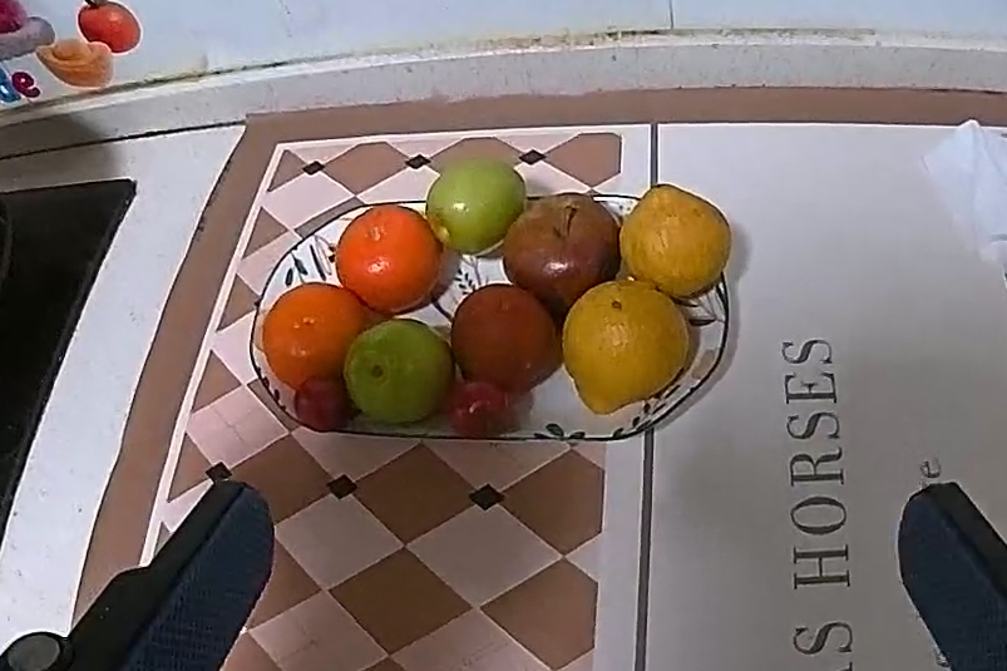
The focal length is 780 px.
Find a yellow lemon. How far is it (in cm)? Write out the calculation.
Position in the image: (626, 343)
Edges: (567, 369), (679, 313)
Apparent size = √((679 − 567)² + (369 − 313)²) = 125 px
True size ≈ 5.9 cm
Distance from the camera = focal length × true size ÷ apparent size = 780 × 5.9 ÷ 125 = 36.8 cm
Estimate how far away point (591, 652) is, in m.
0.331
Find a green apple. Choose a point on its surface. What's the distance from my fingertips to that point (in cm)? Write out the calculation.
Where the fingertips would meet: at (590, 484), depth ≈ 12.9 cm
Green apple: at (396, 365), depth ≈ 36.3 cm
Ahead = object depth − fingertip depth = 36.3 − 12.9 = 23.4 cm
Right of the fingertips ≈ -9.0 cm
Down from the fingertips ≈ 0.9 cm
Distance = √(ahead² + right² + down²) = √(23.4² + (-9.0)² + 0.9²) = 25.1 cm
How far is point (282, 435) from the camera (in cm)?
41.4
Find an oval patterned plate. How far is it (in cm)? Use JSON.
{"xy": [549, 415], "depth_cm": 38.9}
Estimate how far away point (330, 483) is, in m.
0.394
